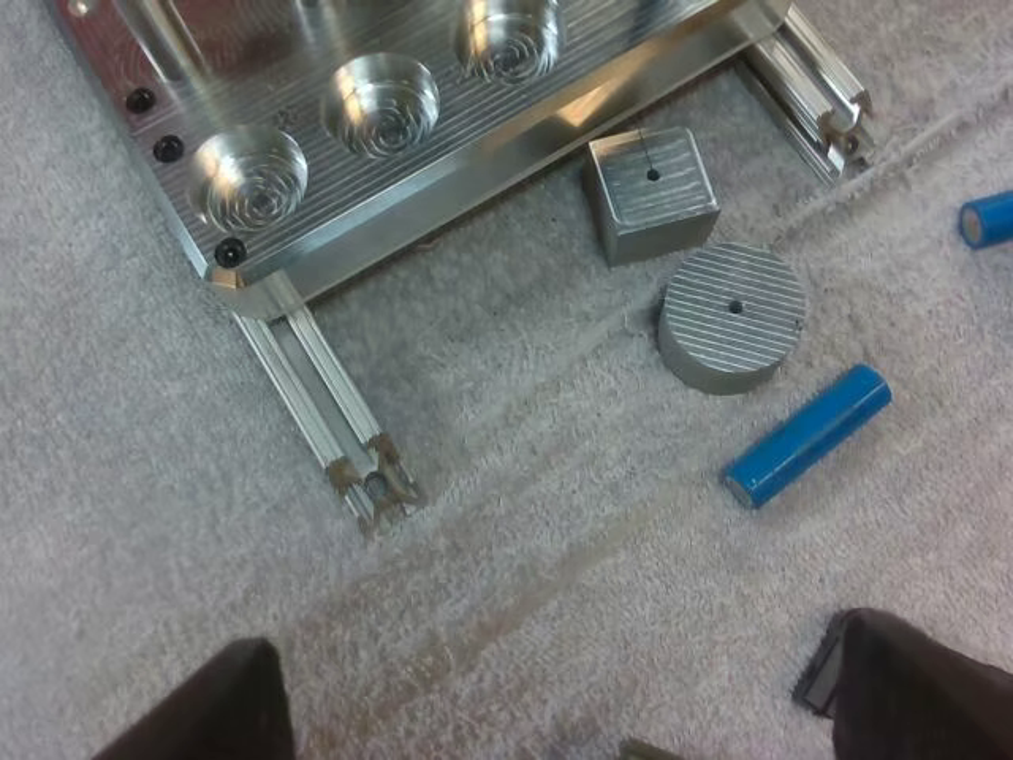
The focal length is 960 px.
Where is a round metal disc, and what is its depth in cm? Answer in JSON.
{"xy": [733, 315], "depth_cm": 34.2}
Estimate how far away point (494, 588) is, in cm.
34.3
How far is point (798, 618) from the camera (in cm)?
33.8
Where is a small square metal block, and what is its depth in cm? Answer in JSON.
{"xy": [649, 189], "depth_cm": 35.5}
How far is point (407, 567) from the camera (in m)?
0.35
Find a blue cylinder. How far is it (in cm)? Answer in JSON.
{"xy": [776, 463], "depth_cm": 34.0}
